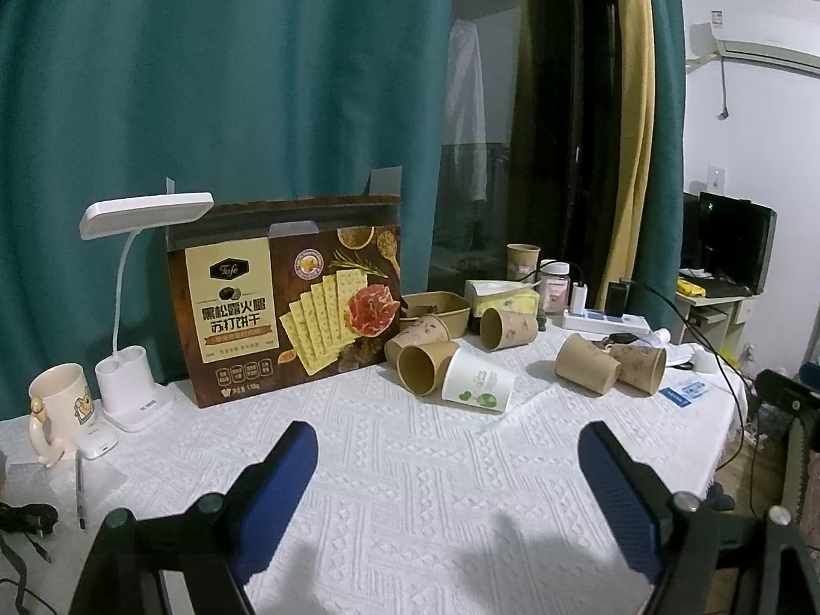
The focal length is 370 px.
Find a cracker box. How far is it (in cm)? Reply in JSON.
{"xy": [285, 292], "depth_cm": 44.6}
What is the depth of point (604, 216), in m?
1.138
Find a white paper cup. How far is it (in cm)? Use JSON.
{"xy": [475, 382], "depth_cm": 44.8}
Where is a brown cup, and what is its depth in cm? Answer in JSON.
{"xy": [582, 363], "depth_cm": 50.1}
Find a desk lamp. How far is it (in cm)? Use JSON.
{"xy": [138, 401], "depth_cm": 36.1}
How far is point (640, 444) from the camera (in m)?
0.399
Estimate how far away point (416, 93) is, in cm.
51.9
